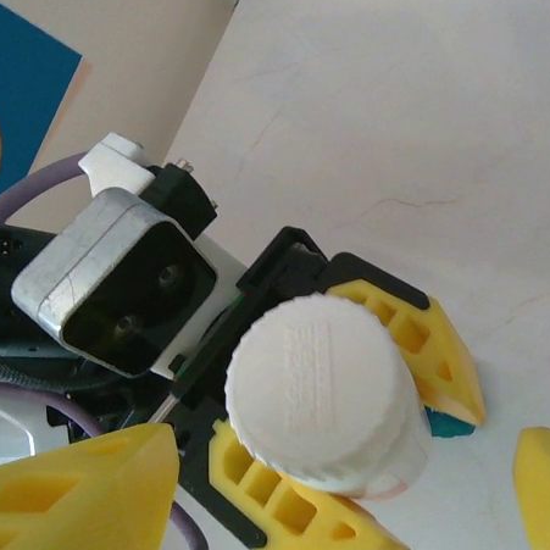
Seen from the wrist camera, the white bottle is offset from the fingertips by 0.4 centimeters to the left.
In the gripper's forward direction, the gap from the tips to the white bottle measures 1.0 centimeters.
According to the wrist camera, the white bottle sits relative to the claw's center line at 0.1 centimeters up.
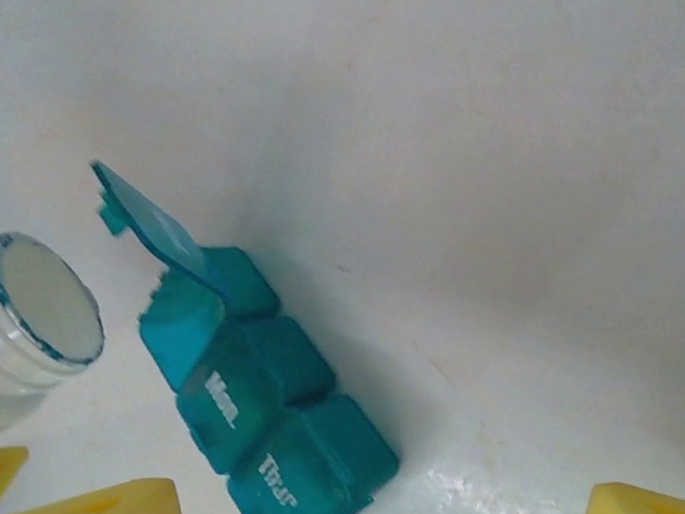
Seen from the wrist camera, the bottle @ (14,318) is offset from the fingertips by 7.7 centimeters to the left.
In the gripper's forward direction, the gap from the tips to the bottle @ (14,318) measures 3.1 centimeters.
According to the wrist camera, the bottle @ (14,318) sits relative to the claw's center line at 2.0 centimeters up.
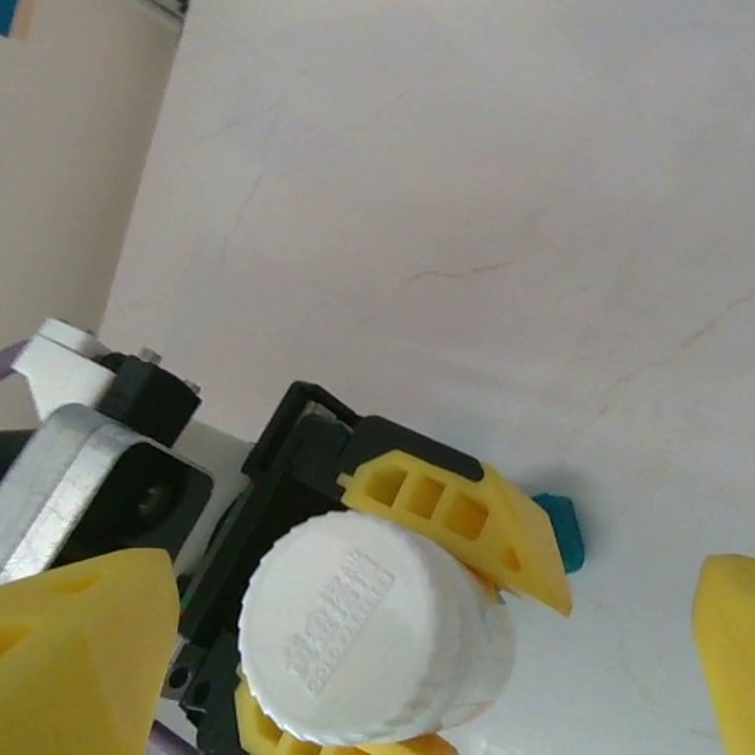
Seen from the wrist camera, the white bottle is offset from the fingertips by 1.1 centimeters to the left.
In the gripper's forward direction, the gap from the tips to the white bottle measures 1.4 centimeters.
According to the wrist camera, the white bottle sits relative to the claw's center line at 2.9 centimeters down.
